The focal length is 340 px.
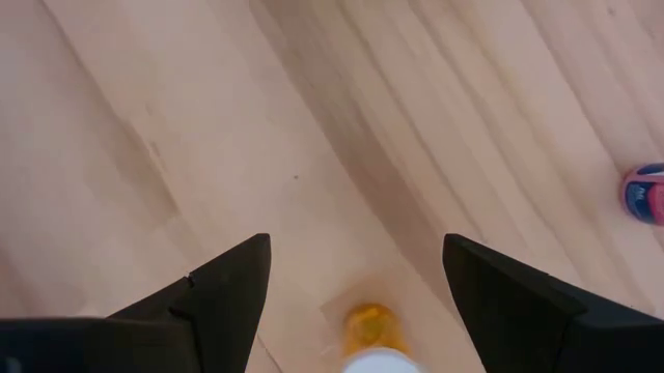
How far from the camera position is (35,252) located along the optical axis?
0.781 feet

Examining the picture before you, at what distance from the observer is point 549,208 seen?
0.708 ft

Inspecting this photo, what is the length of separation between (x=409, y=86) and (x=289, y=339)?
0.614ft

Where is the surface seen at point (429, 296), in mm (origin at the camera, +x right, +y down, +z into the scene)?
(67, 73, 225)

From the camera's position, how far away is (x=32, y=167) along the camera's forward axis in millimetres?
234

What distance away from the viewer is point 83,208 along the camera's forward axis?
0.767 ft

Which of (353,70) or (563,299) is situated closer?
(563,299)

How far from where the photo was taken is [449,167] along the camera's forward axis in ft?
0.713

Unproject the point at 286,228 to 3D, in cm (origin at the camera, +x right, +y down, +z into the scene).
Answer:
(-2.8, 2.7, 22.7)

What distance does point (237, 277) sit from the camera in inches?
3.00

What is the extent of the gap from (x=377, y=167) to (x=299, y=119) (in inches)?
2.34

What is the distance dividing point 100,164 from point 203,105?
8.4cm

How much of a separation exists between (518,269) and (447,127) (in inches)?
5.96

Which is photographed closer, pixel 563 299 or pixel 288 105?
pixel 563 299

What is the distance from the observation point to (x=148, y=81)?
22.4cm

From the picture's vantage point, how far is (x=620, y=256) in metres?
0.215

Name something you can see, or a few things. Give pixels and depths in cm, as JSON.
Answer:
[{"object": "pink-capped bottle", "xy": [642, 192], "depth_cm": 19.5}]

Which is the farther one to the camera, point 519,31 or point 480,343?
point 519,31
